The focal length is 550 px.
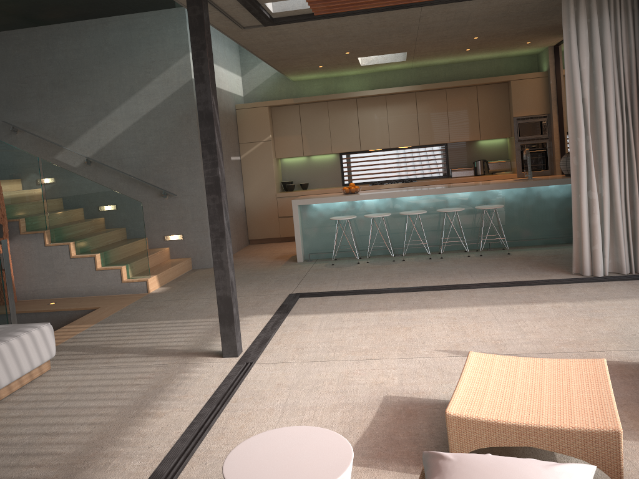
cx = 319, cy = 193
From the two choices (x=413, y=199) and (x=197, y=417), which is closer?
(x=197, y=417)

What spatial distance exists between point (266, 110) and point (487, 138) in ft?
12.9

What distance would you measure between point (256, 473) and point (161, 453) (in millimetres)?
1174

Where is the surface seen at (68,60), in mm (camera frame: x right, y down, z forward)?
(-3719, -1967, 8185)

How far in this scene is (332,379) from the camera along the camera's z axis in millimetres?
3661

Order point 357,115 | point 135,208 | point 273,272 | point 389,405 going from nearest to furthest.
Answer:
point 389,405
point 135,208
point 273,272
point 357,115

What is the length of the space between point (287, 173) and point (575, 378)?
8.16m

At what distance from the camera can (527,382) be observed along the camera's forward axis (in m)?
2.74

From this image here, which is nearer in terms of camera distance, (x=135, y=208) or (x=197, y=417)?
(x=197, y=417)

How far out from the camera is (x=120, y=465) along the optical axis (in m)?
2.77

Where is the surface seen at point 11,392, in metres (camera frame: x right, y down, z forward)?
(-2.14, 1.39, 3.83)

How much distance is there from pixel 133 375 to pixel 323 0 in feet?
10.9

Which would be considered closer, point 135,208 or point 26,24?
point 135,208

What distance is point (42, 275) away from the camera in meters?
6.94

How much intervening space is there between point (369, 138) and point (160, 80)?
377 cm

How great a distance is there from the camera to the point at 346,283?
20.8ft

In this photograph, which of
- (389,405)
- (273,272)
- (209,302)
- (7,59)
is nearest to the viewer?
(389,405)

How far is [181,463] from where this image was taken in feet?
9.05

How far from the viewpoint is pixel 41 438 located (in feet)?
10.3

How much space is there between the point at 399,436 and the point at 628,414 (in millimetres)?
1194

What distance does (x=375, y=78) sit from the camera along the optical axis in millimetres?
10198

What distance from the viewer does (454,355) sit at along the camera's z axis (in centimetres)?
390

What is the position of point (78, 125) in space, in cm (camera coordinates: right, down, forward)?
(-359, -101, 824)
